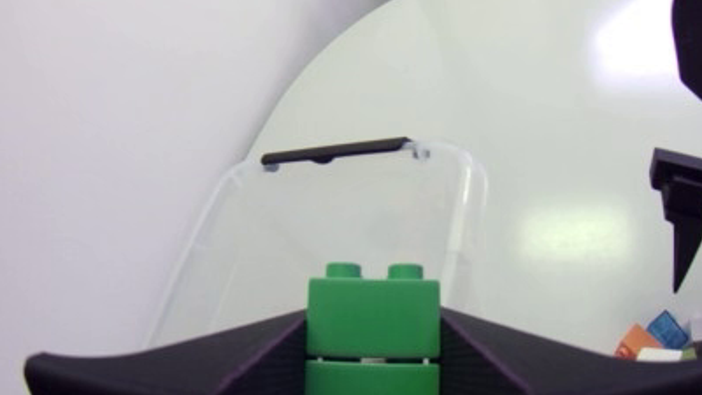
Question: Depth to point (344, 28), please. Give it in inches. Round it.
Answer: 37

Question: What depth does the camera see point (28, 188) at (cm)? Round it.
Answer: 34

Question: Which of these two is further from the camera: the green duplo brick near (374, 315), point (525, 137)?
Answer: point (525, 137)

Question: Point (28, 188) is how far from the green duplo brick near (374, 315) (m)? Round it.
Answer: 0.45

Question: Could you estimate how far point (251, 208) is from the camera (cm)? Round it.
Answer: 30

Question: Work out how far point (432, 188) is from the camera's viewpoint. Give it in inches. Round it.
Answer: 9

